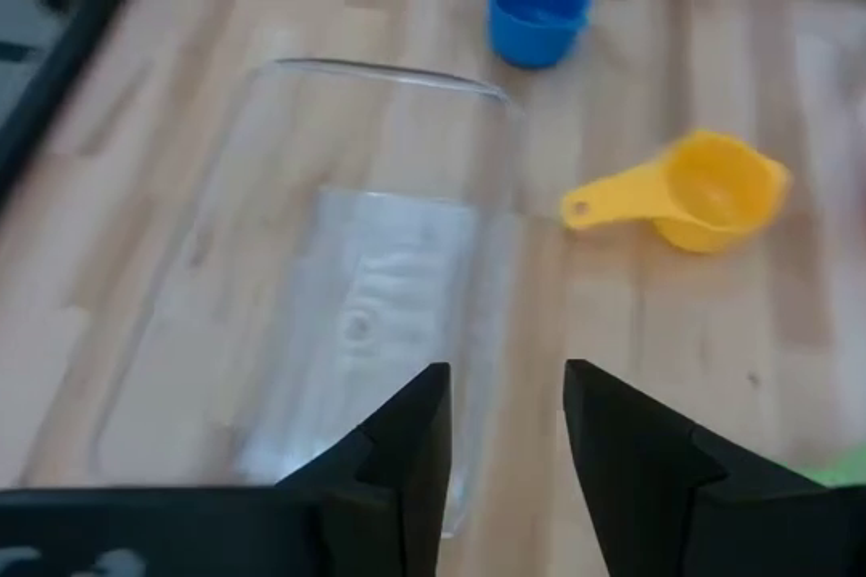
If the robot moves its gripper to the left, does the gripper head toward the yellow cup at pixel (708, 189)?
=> no
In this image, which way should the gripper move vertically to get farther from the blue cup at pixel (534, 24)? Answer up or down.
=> down
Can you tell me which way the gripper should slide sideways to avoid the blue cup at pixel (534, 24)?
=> left
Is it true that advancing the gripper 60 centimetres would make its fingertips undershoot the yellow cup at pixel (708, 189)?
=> no
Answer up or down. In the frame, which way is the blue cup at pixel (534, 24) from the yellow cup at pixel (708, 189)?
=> up
